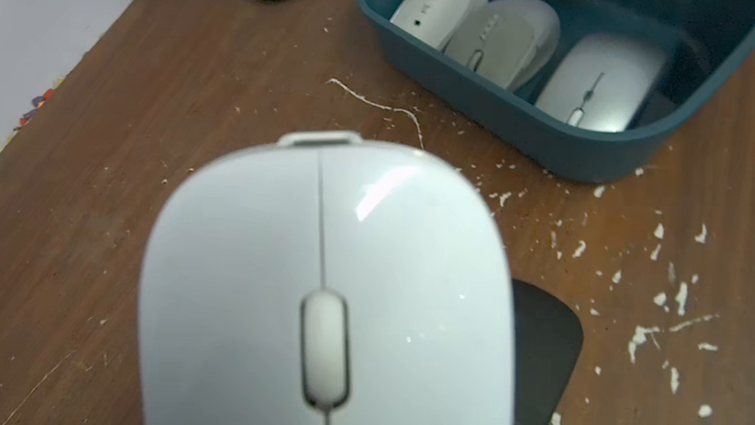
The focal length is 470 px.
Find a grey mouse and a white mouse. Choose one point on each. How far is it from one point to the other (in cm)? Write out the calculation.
Grey mouse: at (607, 76), depth ~ 30.5 cm
White mouse: at (325, 287), depth ~ 6.7 cm
Difference across the image ~ 20.2 cm
Depth difference = 30.5 - 6.7 = 23.8 cm
Distance = sqrt(difference across the image**2 + depth difference**2) = sqrt(20.2**2 + 23.8**2) = 31.2 cm
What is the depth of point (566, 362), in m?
0.241
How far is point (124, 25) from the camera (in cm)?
56.5
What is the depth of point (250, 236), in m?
0.069
